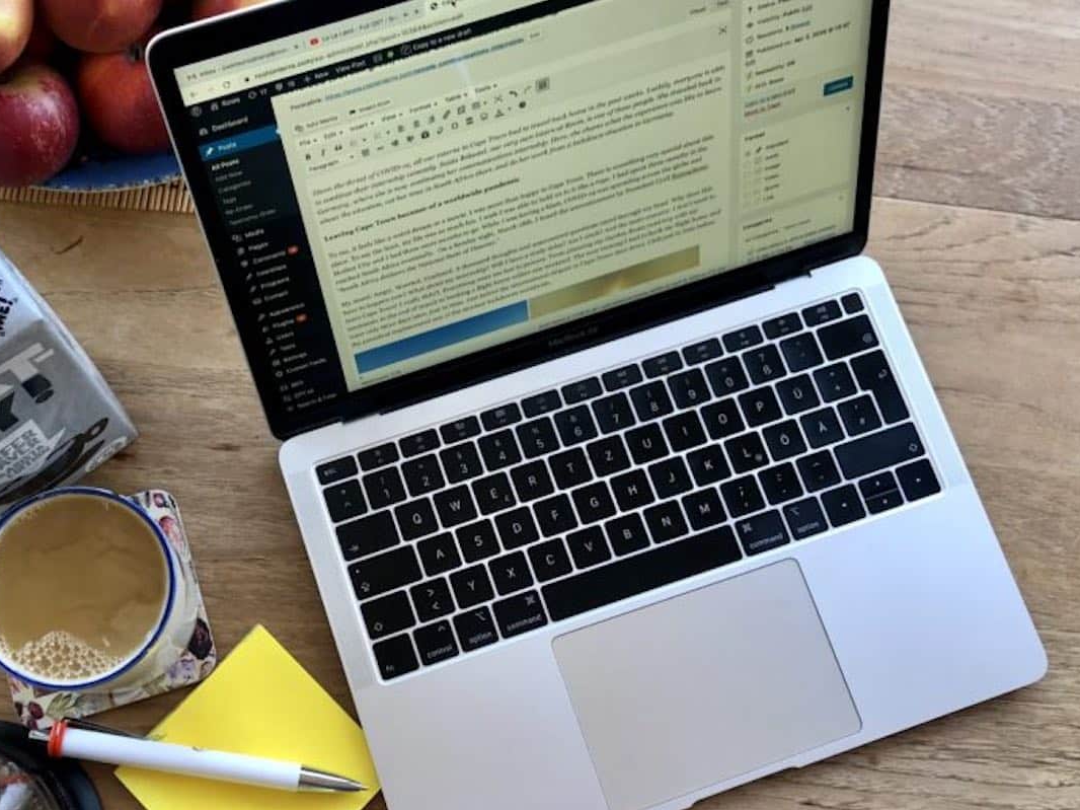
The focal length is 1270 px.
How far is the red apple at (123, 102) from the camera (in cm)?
68.2
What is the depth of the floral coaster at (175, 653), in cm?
69.9
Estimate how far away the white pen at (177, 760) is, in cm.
67.5
